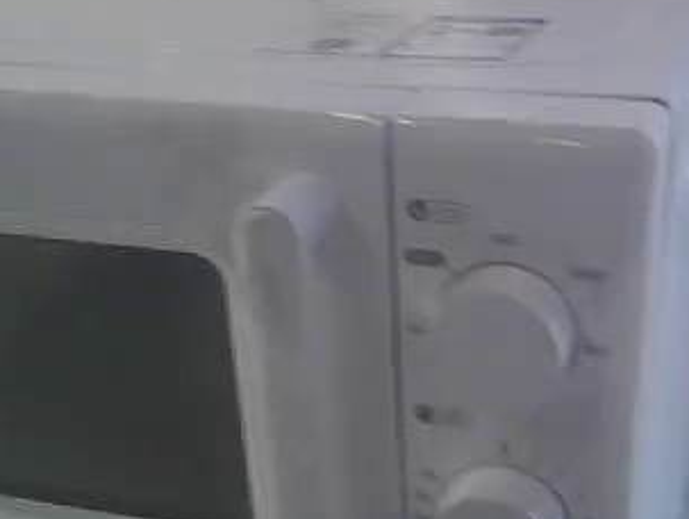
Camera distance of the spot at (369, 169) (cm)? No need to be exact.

The camera is 34 cm from the spot at (369, 169).

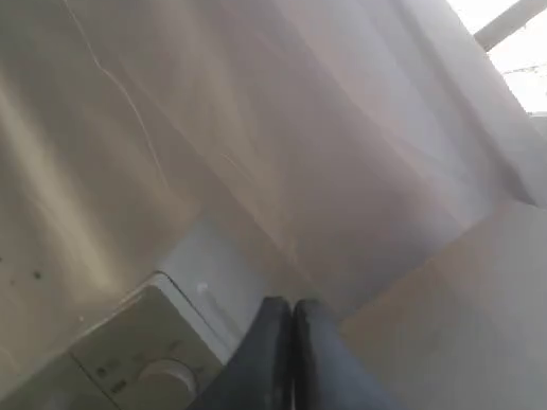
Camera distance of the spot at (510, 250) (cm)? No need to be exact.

The camera is 67 cm from the spot at (510, 250).

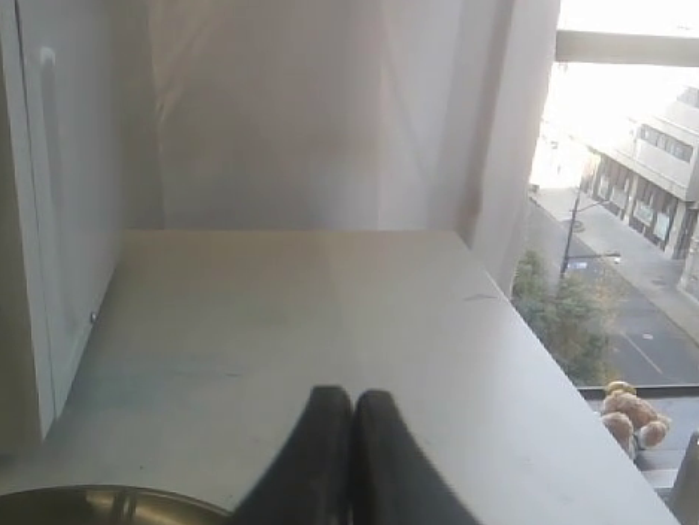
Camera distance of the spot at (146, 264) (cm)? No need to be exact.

The camera is 69 cm from the spot at (146, 264).

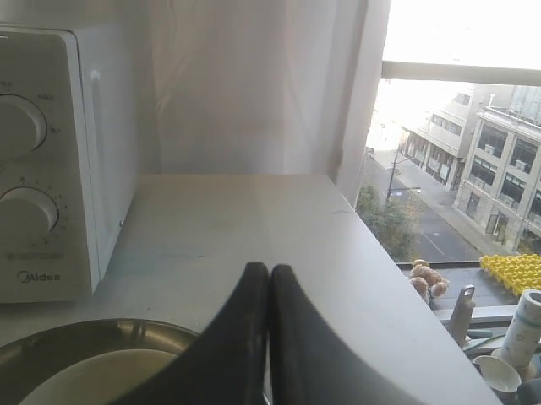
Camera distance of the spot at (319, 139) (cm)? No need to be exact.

The camera is 85 cm from the spot at (319, 139).

